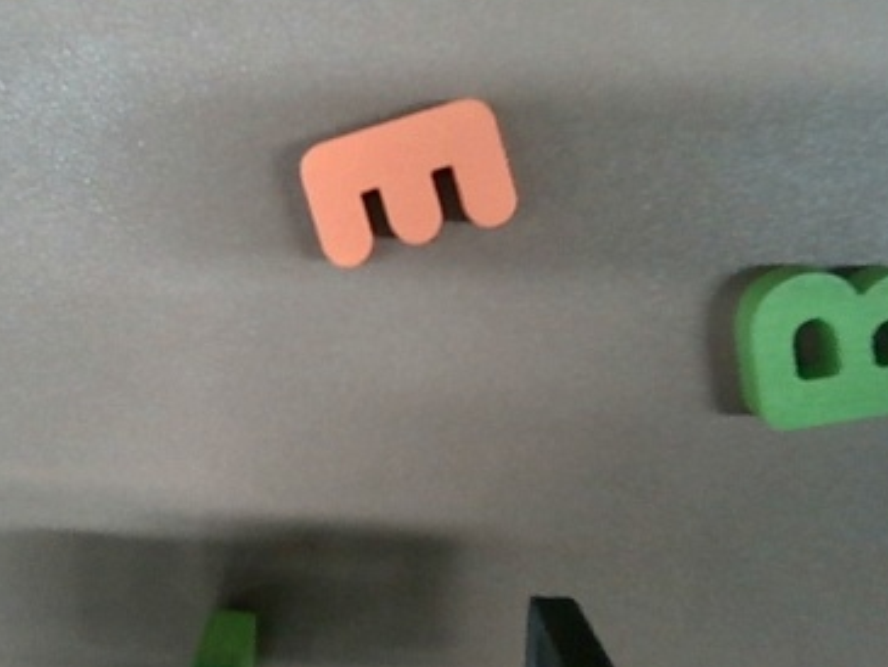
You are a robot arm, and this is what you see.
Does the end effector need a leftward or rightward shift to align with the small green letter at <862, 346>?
right
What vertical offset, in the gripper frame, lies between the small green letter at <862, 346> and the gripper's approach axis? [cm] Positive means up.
5.4
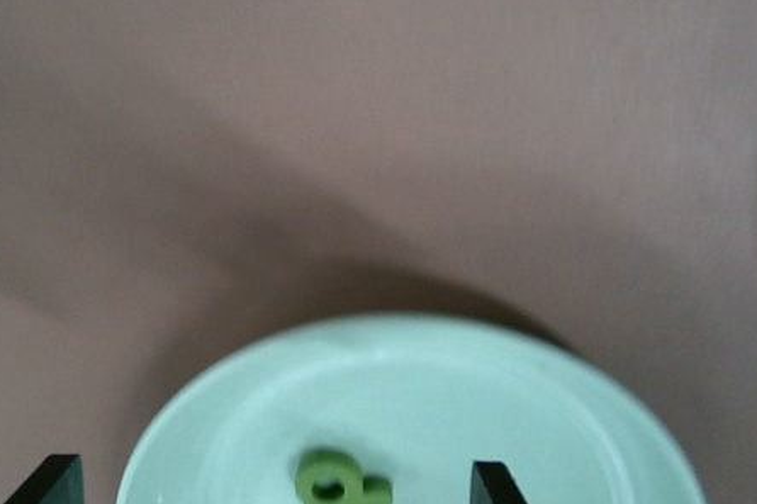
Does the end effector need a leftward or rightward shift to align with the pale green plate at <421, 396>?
right
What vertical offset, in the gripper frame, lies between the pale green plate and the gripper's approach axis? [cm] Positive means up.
0.7
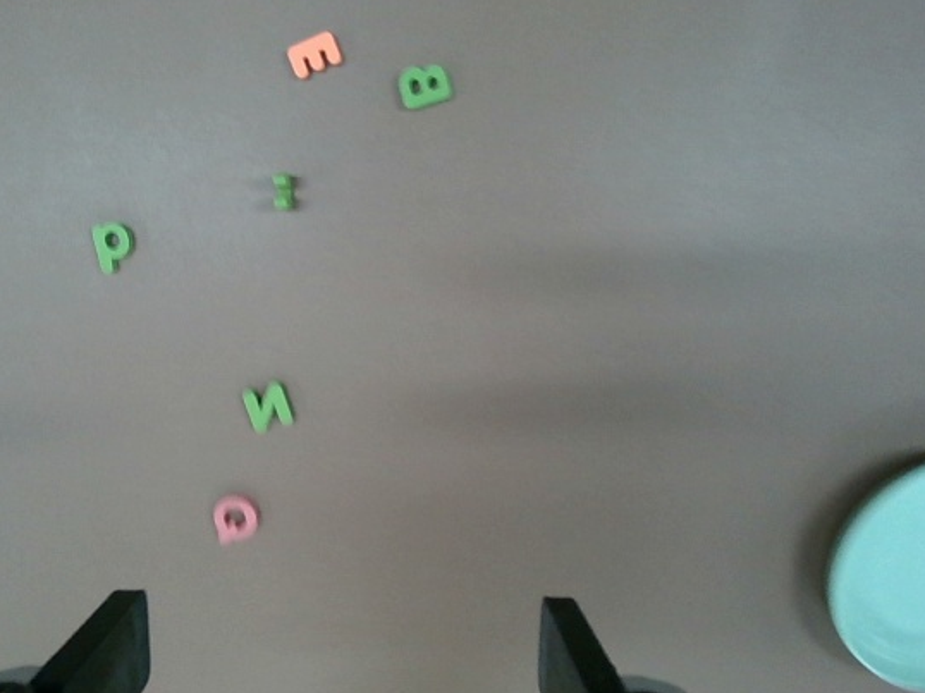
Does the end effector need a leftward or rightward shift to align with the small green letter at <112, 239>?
left
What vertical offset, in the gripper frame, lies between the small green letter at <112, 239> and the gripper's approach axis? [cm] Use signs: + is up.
13.2
